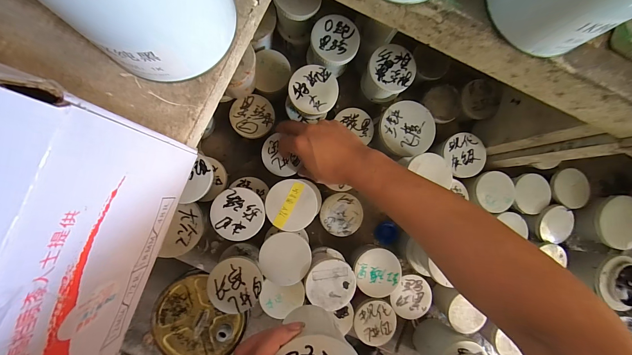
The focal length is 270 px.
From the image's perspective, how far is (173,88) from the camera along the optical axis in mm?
217

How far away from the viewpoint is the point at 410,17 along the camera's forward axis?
26.4 centimetres

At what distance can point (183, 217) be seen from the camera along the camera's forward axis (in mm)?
411

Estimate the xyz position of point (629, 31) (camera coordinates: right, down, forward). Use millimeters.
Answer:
(286, -134, 248)

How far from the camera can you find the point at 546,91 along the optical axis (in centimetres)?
27.8

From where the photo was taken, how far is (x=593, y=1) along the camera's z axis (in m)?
0.185

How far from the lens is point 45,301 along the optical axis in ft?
0.360

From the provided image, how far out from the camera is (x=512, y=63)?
0.264 meters

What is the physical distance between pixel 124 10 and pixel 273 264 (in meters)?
0.319

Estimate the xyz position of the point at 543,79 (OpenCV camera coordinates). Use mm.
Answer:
(222, -96, 265)

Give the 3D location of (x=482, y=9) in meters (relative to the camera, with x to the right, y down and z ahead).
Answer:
(0.147, -0.148, 0.240)

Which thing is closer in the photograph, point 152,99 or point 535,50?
point 152,99

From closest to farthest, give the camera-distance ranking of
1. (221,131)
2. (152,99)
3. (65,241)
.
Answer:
1. (65,241)
2. (152,99)
3. (221,131)

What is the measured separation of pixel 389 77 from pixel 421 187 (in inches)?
7.77

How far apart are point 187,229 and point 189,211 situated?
0.090 feet

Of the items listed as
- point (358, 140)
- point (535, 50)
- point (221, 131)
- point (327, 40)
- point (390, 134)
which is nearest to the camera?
point (535, 50)

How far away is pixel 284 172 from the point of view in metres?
0.451

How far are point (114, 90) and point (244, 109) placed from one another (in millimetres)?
248

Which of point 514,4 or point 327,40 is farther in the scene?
point 327,40

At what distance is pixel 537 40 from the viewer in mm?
226

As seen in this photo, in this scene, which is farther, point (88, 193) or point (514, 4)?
point (514, 4)

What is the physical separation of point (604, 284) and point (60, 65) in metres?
0.790

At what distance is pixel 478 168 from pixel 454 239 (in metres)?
0.273
